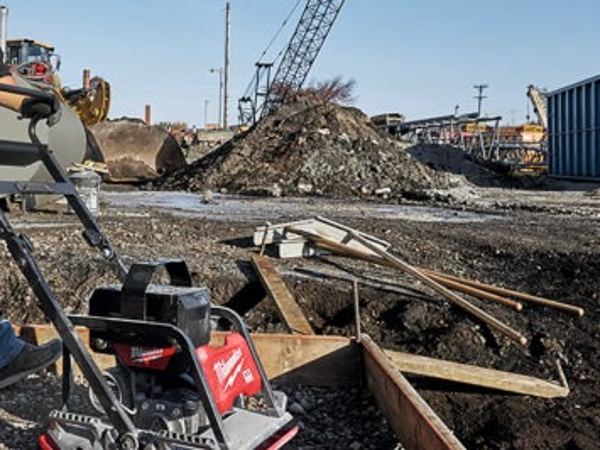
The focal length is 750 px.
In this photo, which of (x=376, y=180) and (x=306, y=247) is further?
(x=376, y=180)

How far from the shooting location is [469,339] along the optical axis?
453 centimetres

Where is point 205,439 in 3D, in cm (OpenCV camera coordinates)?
(-32, 71, 245)

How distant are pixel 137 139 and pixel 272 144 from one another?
3941 mm

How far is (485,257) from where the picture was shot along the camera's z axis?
22.1 feet

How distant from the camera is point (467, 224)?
9302 millimetres

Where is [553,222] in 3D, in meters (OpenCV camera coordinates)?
(3.07, -0.03, 9.67)

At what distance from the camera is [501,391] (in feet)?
12.4

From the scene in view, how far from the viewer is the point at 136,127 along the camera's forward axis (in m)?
19.3

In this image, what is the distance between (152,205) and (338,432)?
351 inches

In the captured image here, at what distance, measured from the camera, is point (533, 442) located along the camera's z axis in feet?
10.7

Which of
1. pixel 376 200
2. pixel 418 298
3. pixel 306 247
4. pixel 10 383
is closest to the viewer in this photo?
pixel 10 383

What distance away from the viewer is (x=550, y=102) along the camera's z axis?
25.0 m

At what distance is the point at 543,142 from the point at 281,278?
2565cm

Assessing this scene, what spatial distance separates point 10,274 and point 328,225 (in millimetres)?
2584

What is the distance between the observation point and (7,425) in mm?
2942

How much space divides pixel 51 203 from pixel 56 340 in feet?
20.3

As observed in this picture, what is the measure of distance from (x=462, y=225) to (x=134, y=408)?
6.90m

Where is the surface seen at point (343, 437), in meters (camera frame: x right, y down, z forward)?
(0.17, 0.88, 3.14)

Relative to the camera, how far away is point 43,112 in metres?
2.87

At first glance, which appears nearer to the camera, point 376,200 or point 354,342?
point 354,342

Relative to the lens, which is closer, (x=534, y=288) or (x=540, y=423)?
(x=540, y=423)

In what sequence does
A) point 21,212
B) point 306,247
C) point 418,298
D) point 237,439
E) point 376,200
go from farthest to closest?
1. point 376,200
2. point 21,212
3. point 306,247
4. point 418,298
5. point 237,439
